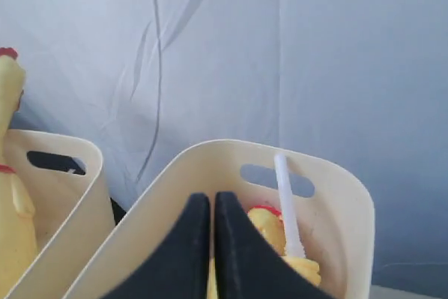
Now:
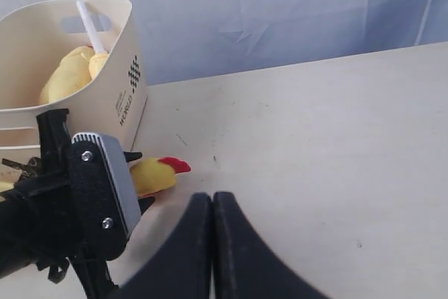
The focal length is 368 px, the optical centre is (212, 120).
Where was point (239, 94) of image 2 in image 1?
out of view
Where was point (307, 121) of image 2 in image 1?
out of view
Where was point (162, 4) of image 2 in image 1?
[376, 153]
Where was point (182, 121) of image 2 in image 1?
out of view
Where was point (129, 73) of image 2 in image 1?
out of view
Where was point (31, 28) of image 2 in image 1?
[205, 168]
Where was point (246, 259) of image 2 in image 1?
on the gripper
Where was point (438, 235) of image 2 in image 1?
out of view
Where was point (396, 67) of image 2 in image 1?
out of view
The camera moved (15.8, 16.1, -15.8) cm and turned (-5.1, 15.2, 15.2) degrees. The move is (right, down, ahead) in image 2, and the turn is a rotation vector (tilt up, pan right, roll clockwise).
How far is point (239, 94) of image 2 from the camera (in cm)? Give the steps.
In image 1: out of view, so can't triangulate
Estimated depth ≈ 55.2 cm
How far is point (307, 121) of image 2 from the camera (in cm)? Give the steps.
In image 1: out of view, so can't triangulate
Estimated depth ≈ 48.9 cm
